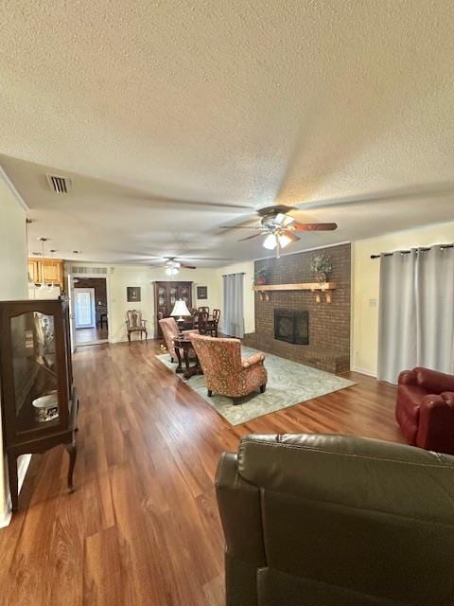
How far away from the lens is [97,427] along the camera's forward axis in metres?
2.85

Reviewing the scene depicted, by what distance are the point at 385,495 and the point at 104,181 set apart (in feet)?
7.78

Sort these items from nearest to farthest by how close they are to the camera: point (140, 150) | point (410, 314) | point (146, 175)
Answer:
1. point (140, 150)
2. point (146, 175)
3. point (410, 314)

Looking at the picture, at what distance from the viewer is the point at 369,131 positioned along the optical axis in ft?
4.51

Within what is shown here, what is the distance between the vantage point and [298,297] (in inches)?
228

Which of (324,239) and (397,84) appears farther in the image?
(324,239)

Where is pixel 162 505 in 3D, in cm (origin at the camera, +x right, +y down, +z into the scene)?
(-46, 144, 178)

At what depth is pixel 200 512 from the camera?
1718mm

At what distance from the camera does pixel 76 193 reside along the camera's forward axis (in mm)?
2160

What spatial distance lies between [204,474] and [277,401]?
162 centimetres

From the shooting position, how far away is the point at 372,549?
0.70m

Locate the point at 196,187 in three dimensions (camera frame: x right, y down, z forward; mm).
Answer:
(-254, -956, 2057)

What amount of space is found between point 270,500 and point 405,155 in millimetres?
2061

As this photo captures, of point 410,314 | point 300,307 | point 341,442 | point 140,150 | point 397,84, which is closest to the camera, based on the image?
point 341,442

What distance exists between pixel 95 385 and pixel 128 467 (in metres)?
2.35

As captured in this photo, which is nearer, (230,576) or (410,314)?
(230,576)

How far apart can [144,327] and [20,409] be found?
20.1 feet

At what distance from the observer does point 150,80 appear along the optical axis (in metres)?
1.02

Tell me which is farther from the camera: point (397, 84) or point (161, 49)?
point (397, 84)

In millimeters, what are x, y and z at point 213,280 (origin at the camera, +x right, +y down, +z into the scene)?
(-509, -825, 9258)

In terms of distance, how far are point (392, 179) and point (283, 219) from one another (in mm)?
927

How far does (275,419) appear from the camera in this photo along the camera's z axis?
2.94 meters

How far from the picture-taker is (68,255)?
18.3ft
